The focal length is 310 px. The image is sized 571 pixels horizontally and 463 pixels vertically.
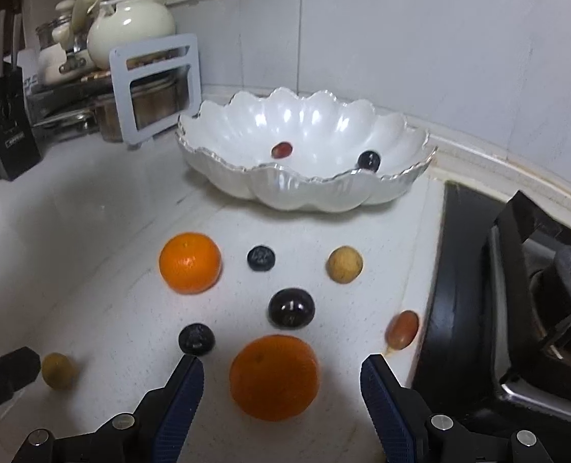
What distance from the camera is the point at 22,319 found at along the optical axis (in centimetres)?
18.6

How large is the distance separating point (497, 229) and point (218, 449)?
1.030ft

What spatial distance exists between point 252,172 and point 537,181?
16.15 inches

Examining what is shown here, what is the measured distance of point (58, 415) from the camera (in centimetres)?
13.1

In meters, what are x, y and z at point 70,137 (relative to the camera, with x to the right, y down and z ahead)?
(-0.470, -0.227, 0.556)

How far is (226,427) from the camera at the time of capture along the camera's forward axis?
0.142 m

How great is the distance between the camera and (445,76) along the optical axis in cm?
36.1

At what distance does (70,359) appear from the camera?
165 mm

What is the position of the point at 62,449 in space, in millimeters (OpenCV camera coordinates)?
(-61, 56, 53)

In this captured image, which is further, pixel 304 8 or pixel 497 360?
pixel 304 8

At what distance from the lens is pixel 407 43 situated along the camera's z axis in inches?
14.19

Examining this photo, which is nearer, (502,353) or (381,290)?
(502,353)

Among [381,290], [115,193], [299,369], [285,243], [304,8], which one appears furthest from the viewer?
[304,8]

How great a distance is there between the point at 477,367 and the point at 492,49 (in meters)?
0.397

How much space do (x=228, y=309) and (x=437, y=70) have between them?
410mm

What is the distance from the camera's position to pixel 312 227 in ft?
0.941

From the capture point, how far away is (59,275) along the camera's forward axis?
229mm

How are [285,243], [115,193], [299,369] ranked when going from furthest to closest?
[115,193] → [285,243] → [299,369]

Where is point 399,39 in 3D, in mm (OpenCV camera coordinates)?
(158, -278, 363)

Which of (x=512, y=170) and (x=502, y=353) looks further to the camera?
(x=512, y=170)

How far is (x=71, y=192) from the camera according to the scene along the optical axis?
350mm

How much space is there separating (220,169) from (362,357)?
17.9 cm

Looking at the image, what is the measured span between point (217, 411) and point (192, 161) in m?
0.223
